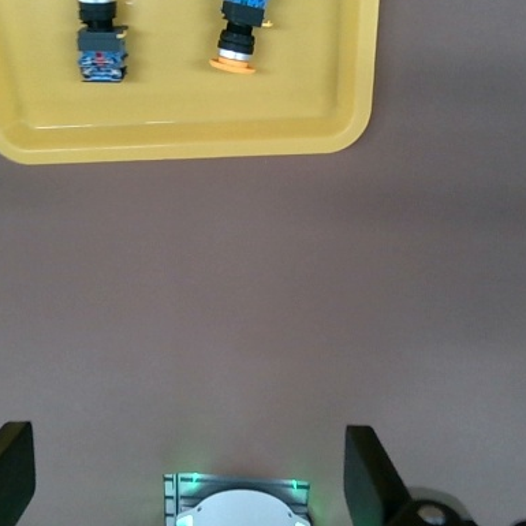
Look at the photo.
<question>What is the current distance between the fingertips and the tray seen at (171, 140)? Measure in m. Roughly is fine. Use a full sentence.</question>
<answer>The distance separating the tray seen at (171, 140) from the fingertips is 0.34 m.</answer>
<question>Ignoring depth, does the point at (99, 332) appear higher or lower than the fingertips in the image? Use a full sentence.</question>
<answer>In the image, the point at (99, 332) appears higher than the fingertips.</answer>
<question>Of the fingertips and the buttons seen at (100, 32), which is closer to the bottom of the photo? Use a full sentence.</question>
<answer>The fingertips are nearer the bottom of the photo than the buttons seen at (100, 32).</answer>
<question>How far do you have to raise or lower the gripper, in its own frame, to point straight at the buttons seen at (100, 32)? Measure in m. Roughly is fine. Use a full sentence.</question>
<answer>To bring the jaws onto the buttons seen at (100, 32) vertically in the wrist view, the gripper should travel 0.20 m up.</answer>
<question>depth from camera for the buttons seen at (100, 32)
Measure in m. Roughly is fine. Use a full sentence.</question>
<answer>Looking through the camera, the buttons seen at (100, 32) is about 0.41 m away.</answer>
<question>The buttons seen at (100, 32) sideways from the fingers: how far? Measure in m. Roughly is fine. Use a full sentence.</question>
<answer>Measured sideways from the fingers, the position of the buttons seen at (100, 32) is 0.09 m left.</answer>
